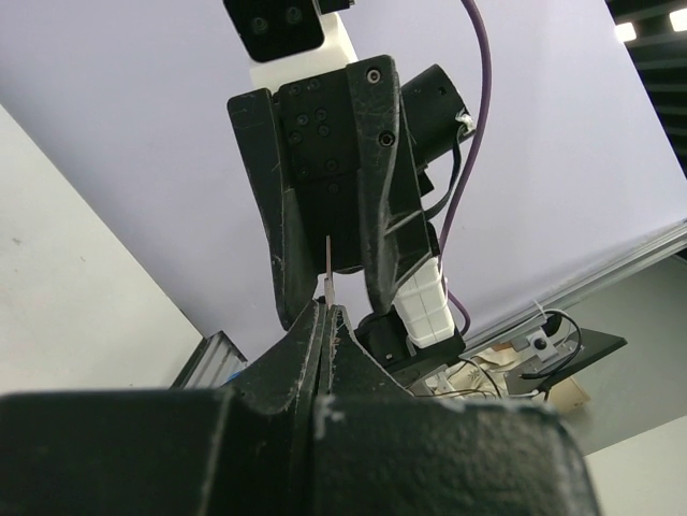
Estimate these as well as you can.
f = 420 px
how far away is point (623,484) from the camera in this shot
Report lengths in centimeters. 185 cm
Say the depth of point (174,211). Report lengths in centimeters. 82 cm
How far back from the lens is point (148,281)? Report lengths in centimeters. 81 cm
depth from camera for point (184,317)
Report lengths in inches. 33 in
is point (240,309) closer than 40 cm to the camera no
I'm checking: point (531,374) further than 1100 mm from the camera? no
